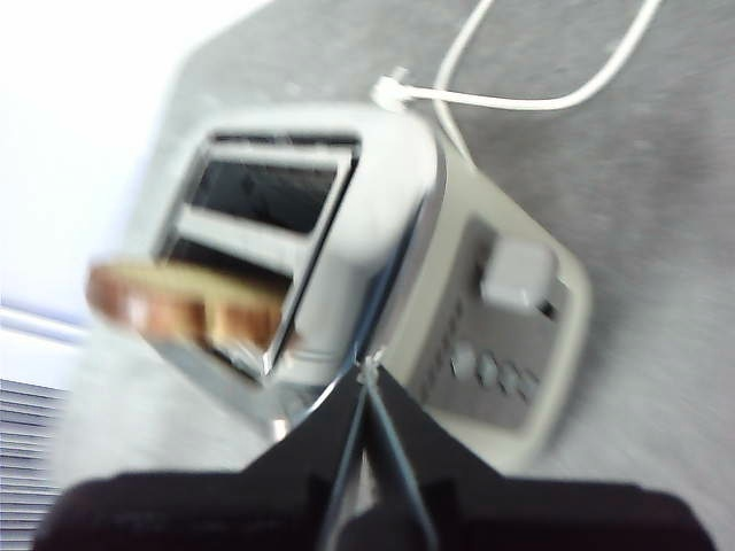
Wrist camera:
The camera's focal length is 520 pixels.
Forward distance along the tool axis, fingertips to the button seen at [463, 350]? -> Around 0.087 m forward.
Vertical offset of the toaster seen at [411, 266] w.r.t. gripper axis, tool frame. -> About 0.002 m up.
The toaster seen at [411, 266], relative to the gripper: left side or right side? -> Confirmed: right.
